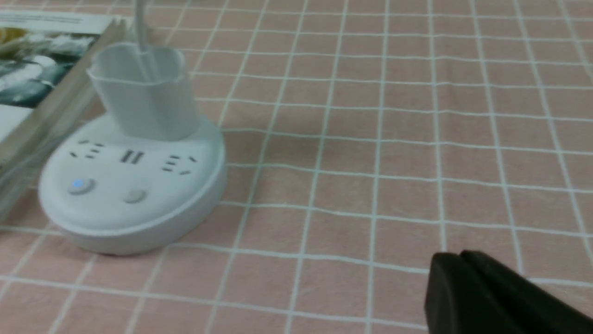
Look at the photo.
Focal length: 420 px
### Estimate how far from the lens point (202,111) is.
about 0.385 meters

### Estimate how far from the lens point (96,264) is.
about 0.283 meters

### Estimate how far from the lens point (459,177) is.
about 0.326 meters

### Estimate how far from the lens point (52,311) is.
about 0.261 meters

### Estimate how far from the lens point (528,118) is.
about 0.365 meters

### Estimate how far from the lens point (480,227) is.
about 0.296 meters

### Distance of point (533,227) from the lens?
about 0.295 meters

